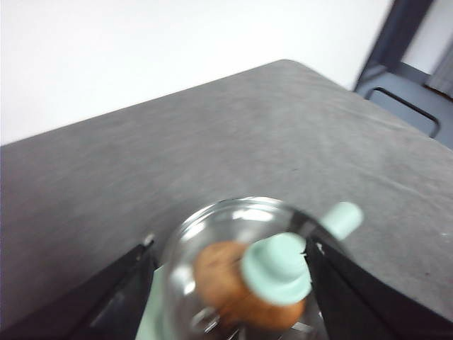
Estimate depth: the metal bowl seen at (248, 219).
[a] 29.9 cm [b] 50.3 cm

a

